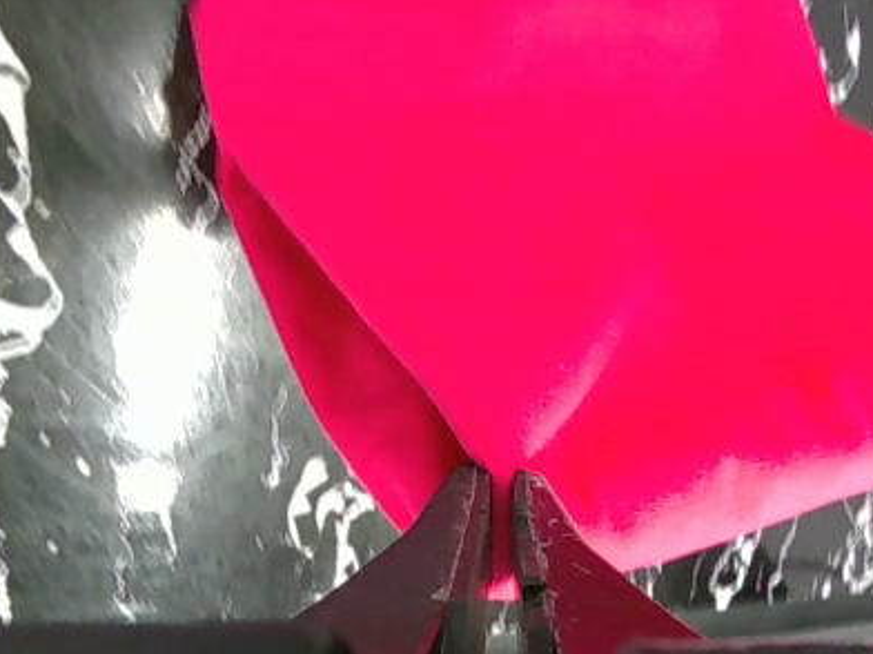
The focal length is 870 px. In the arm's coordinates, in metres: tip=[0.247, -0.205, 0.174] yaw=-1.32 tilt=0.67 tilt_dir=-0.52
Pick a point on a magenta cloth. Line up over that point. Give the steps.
Magenta cloth: at (606, 47)
Where the gripper would land: (306, 303)
Error right in the picture ≈ 0.109 m
Error up in the picture ≈ 0.066 m
Picture right, in the arm's axes = (cos(yaw), sin(yaw)) = (cos(-1.32), sin(-1.32)) = (0.248, -0.969)
Picture up, in the arm's axes = (-sin(yaw), cos(yaw)) = (0.969, 0.248)
Move = error right × picture right + error up × picture up = 0.109 × (0.248, -0.969) + 0.066 × (0.969, 0.248) = (0.091, -0.089) m
Target = tip + move = (0.247, -0.205) + (0.091, -0.089) = (0.338, -0.294) m
Distance to move = √(0.091² + (-0.089)²) = 0.127 m
Lined up before the move (within 0.02 m)? 0.127 ≥ 0.02, so no
